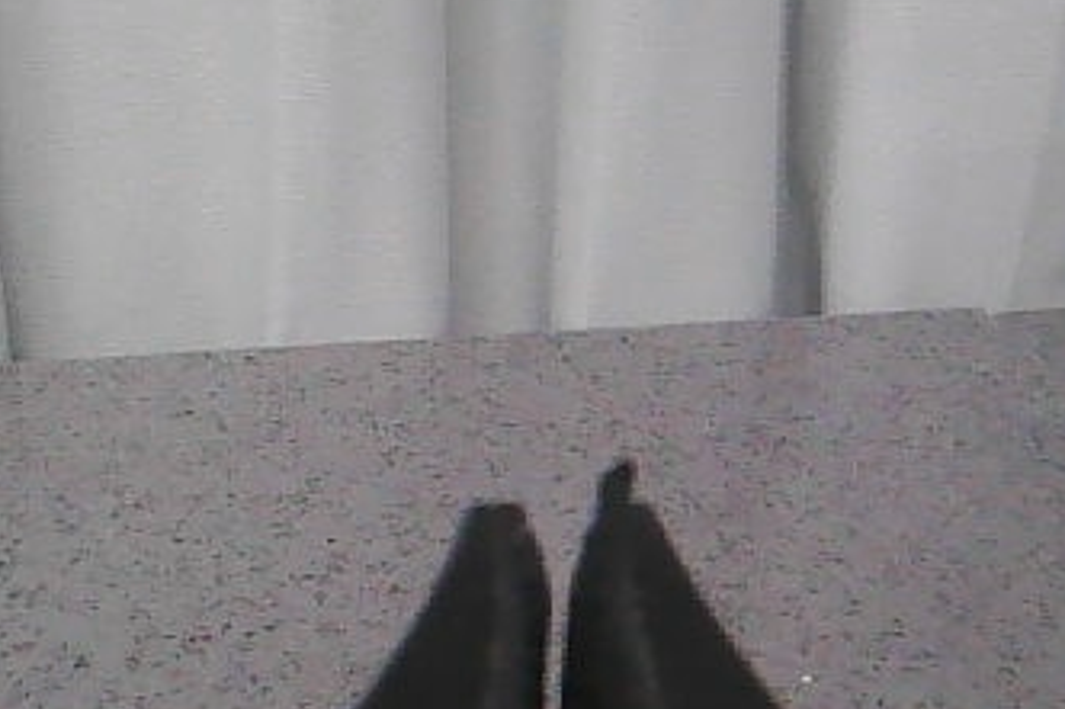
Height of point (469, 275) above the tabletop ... 1.5 centimeters
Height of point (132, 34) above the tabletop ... 11.3 centimeters
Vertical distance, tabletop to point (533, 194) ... 4.7 centimeters
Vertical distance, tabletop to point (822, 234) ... 2.7 centimeters
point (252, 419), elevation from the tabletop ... 0.0 centimeters
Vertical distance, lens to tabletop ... 29.9 centimeters
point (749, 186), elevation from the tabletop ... 5.0 centimeters
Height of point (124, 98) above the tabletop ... 8.9 centimeters
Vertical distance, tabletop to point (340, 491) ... 0.0 centimeters
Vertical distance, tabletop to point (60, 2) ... 12.3 centimeters
